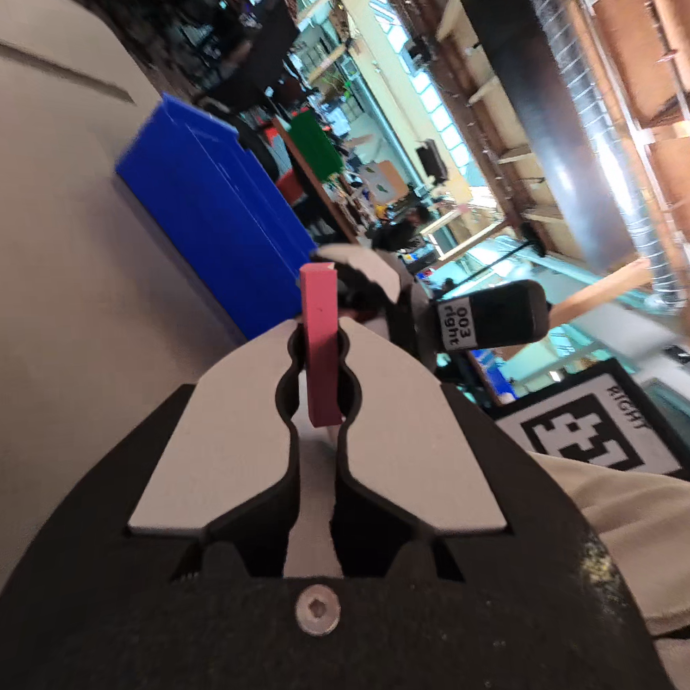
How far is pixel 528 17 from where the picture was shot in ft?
11.260

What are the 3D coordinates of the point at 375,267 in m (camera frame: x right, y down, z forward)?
(0.018, -0.049, 0.244)

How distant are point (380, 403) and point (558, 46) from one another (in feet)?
13.852

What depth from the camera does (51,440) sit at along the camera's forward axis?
203mm

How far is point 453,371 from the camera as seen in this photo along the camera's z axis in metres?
3.343

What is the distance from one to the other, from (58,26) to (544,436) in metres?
1.044

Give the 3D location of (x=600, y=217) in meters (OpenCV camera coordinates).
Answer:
(2.637, -1.318, 4.098)

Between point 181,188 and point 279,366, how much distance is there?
0.388 m

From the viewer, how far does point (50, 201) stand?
0.983 ft

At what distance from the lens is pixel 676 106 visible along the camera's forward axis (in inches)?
133.75

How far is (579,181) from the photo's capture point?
3.973 metres

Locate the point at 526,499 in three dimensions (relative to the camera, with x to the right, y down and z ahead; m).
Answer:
(0.032, 0.028, 0.069)

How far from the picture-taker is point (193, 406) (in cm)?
8.5

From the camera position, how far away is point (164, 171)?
39.9 cm

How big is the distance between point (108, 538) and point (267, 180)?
60.1 centimetres

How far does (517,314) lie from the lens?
270 mm
